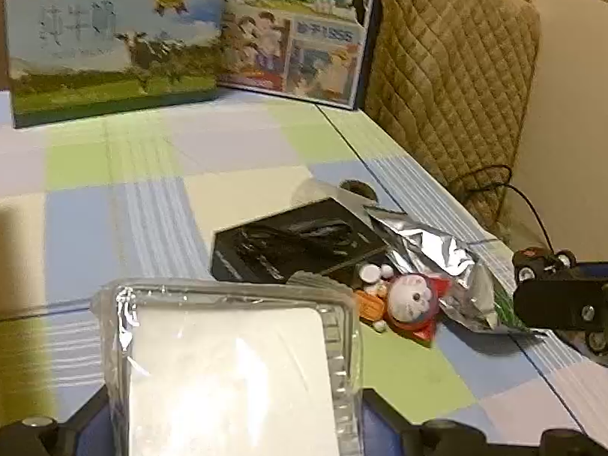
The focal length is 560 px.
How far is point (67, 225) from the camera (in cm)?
51.6
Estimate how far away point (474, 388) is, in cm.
40.2
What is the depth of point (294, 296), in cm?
16.0
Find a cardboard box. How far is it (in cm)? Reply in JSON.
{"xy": [103, 31], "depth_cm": 62.1}
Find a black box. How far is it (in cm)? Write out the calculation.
Location: (320, 238)
Edge pixels: (214, 237), (384, 244)
Size in the image = sqrt((384 - 214)^2 + (244 - 237)^2) = 170 px
True size: about 14.4 cm
Depth = focal length * true size / size in the image = 560 * 14.4 / 170 = 47.4 cm
